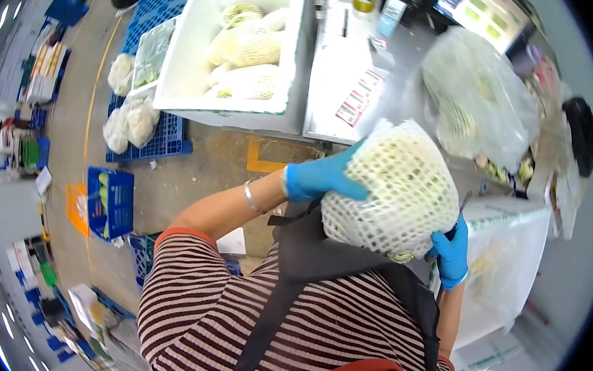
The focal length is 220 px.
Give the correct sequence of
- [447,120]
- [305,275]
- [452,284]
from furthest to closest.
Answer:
1. [447,120]
2. [452,284]
3. [305,275]

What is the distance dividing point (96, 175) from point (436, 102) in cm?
244.1

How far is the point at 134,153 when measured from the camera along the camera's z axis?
145.9 cm

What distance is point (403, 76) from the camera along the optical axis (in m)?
0.68

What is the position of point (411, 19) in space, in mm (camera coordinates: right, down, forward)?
(450, -625, 555)

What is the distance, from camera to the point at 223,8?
0.67m

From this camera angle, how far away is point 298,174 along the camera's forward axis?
32.8cm

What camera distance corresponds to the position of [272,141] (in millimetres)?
1477

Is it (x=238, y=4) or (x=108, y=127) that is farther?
(x=108, y=127)

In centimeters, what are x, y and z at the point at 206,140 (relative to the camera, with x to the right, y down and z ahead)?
(-69.5, -34.8, 156.3)

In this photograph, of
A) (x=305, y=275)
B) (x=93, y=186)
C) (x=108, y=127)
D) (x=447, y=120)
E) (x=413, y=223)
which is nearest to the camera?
(x=305, y=275)

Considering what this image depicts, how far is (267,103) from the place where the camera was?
1.657 feet

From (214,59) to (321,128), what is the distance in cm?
51.4

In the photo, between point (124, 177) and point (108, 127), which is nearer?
point (108, 127)

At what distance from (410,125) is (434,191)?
0.355 feet

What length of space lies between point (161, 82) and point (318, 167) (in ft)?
1.93

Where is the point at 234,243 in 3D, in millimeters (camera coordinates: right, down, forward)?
(-448, 424, 1498)

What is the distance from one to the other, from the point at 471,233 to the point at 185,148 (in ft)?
5.64

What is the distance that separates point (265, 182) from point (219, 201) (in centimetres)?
8.3

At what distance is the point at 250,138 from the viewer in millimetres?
1565

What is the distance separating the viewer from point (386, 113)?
655 mm

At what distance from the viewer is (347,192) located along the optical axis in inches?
11.57
